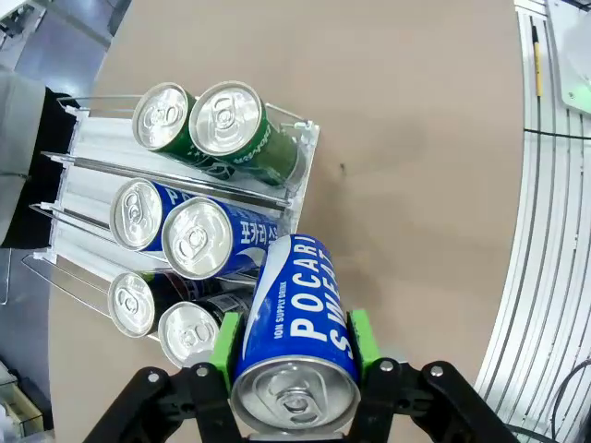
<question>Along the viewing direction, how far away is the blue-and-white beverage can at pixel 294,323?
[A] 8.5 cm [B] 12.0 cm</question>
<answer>B</answer>
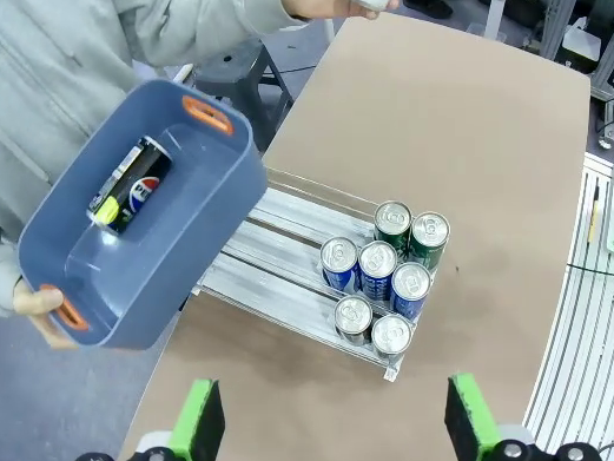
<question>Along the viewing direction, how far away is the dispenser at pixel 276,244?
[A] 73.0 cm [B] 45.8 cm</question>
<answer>A</answer>
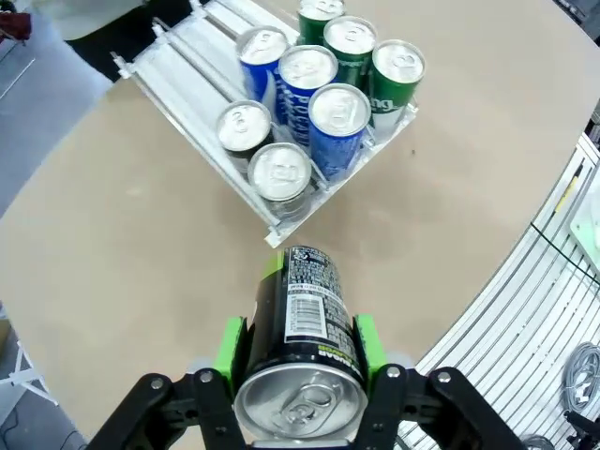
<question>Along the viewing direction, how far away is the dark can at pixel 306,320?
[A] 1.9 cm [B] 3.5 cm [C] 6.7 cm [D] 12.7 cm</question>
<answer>D</answer>
